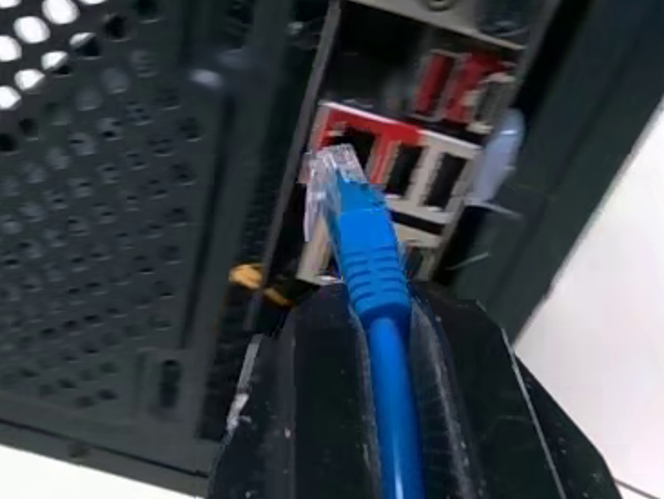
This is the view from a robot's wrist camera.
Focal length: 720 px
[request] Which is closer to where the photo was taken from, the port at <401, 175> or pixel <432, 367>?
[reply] pixel <432, 367>
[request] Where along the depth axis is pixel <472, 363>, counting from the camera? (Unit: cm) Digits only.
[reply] 7.0
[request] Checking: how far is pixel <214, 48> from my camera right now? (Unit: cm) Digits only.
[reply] 12.8
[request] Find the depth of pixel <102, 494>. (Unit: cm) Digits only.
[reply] 20.4
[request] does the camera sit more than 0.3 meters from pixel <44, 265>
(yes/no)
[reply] no
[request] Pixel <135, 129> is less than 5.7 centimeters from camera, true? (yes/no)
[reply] no
